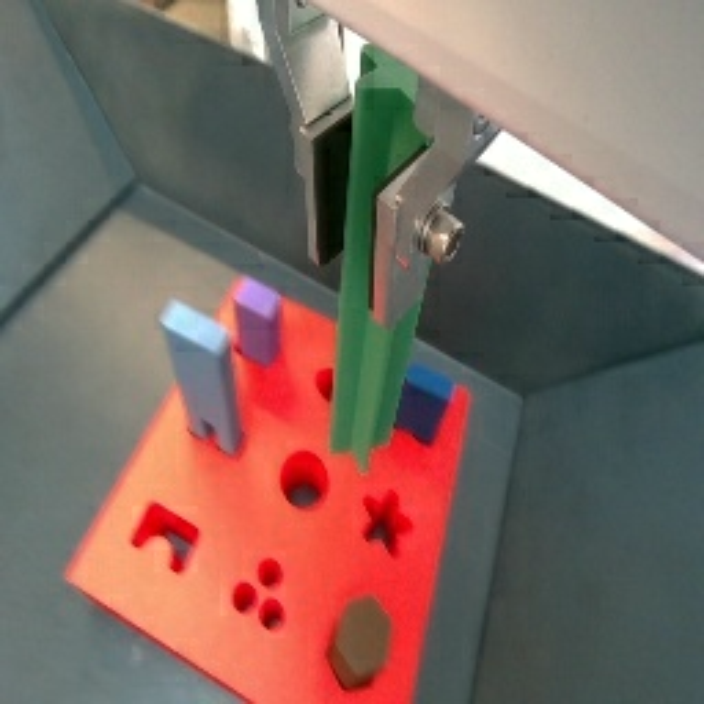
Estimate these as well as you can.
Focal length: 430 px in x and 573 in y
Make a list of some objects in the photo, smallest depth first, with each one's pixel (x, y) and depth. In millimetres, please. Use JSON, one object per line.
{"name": "brown hexagonal block", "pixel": [358, 647], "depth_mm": 234}
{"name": "light blue block", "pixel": [202, 358], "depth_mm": 261}
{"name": "red shape sorting board", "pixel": [243, 567], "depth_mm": 294}
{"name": "dark blue block", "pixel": [427, 394], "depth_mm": 319}
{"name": "purple block", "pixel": [257, 306], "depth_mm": 333}

